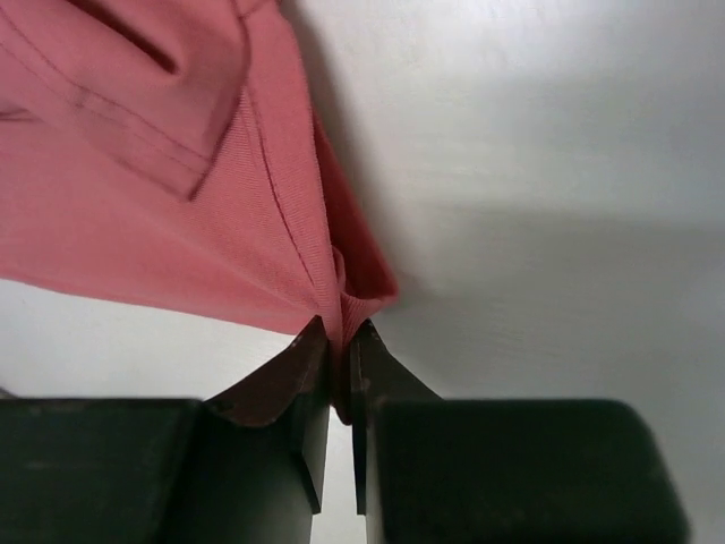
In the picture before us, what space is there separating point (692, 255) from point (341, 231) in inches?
3.27

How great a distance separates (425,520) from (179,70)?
122mm

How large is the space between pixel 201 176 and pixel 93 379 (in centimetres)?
33.5

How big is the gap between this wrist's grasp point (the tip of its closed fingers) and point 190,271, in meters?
0.071

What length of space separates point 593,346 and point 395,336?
0.202 feet

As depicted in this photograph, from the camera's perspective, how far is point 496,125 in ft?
0.309

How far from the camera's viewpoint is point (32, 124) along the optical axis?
0.552ft

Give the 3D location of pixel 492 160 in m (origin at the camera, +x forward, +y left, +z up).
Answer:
(0.099, -0.029, 0.026)

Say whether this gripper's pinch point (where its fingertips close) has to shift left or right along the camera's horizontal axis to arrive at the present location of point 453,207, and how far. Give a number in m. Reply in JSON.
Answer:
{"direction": "right", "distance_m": 0.029}

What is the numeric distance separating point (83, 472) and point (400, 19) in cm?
9.6

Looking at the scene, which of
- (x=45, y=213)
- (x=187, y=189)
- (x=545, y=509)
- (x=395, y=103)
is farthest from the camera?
(x=45, y=213)

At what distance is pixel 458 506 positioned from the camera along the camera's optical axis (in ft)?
0.096

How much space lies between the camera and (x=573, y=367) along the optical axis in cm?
12.0

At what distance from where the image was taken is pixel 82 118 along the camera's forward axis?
0.141 m

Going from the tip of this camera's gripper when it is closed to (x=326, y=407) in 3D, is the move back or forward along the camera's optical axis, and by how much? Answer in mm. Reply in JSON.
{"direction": "back", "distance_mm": 35}

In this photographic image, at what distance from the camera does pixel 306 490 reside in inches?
2.95

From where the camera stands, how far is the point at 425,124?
0.338ft

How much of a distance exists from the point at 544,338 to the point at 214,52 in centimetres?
11.3

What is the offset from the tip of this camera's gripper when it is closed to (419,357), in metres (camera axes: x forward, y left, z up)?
(0.002, -0.026, -0.010)

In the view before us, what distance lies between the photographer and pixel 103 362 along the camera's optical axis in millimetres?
345

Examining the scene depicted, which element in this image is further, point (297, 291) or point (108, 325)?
point (108, 325)

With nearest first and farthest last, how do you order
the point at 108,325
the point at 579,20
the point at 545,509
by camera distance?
1. the point at 545,509
2. the point at 579,20
3. the point at 108,325

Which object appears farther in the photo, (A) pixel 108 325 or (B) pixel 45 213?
(A) pixel 108 325

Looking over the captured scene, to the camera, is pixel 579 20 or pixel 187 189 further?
pixel 187 189

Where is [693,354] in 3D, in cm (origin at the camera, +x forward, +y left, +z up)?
(9.9, -7.5, -1.7)

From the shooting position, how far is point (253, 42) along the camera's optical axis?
10.7 centimetres

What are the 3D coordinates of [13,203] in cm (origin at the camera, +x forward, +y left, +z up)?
(21.4, 17.1, 3.7)
